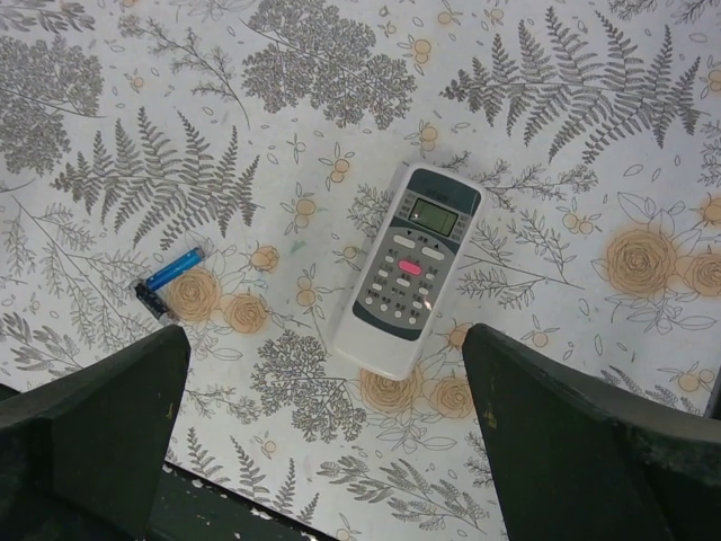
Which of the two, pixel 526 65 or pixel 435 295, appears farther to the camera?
pixel 526 65

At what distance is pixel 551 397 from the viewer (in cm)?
9.3

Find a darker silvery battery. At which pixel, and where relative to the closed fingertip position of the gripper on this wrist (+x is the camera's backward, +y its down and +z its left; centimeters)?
(149,298), offset (-17.4, -0.1, 13.3)

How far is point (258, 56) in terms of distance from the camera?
33.7 cm

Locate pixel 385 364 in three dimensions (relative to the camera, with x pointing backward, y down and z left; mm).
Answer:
(-301, 58, -15)

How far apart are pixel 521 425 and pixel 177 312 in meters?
0.274

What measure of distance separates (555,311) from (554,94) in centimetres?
13.9

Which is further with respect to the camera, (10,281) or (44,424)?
(10,281)

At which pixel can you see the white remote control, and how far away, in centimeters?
[410, 272], 30.2 centimeters

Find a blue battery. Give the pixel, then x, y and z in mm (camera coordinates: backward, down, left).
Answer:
[174,269], at (-322, 0, 126)

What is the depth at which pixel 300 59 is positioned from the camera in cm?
33.4

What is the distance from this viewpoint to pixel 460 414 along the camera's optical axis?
0.312 meters

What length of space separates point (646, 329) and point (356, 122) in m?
0.224

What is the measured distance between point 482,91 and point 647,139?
0.105 meters

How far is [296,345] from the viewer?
32.2 cm

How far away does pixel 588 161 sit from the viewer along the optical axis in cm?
31.7

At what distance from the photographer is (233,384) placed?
1.061ft

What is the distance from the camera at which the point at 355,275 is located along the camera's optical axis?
0.323m

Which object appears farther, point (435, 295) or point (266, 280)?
point (266, 280)

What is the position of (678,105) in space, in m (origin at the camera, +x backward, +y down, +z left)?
(-0.315, -0.103, -0.197)
